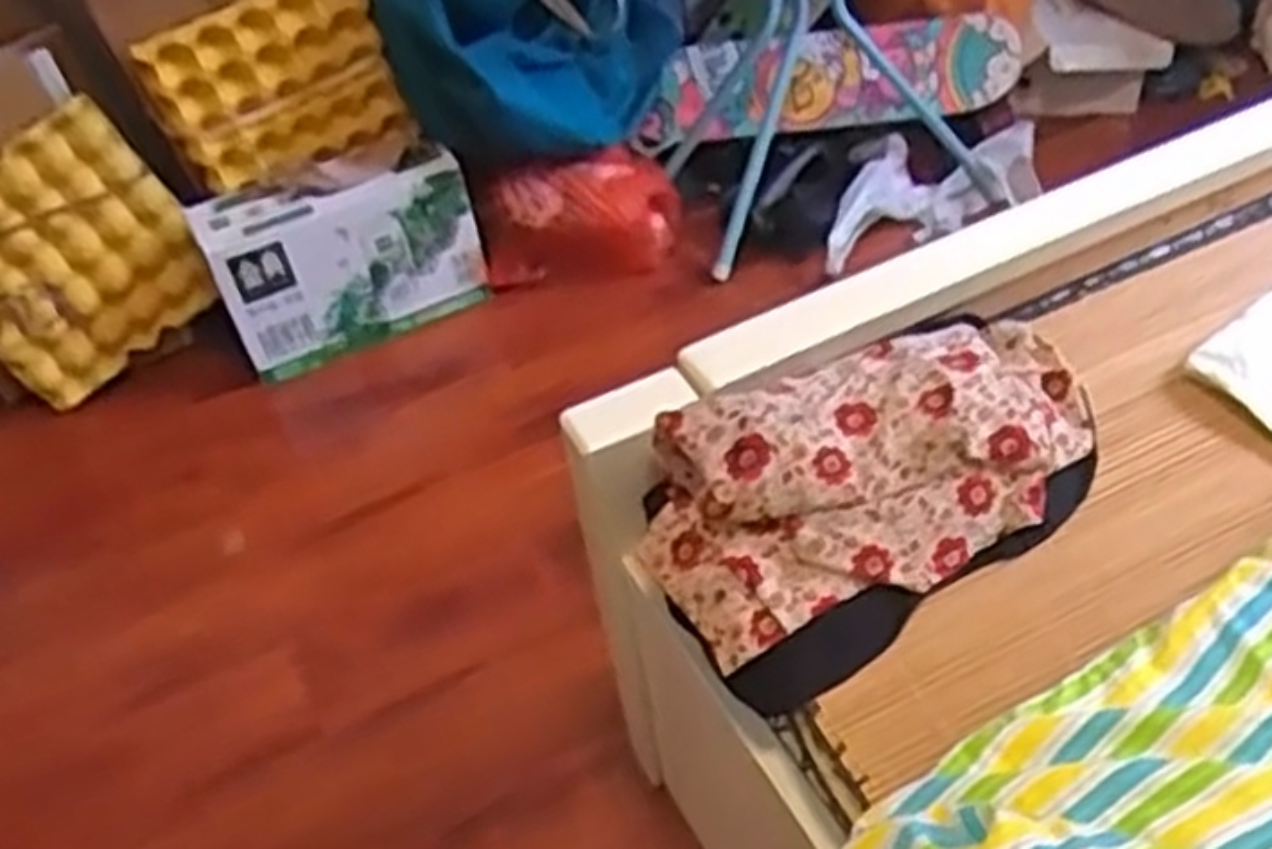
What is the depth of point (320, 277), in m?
1.609
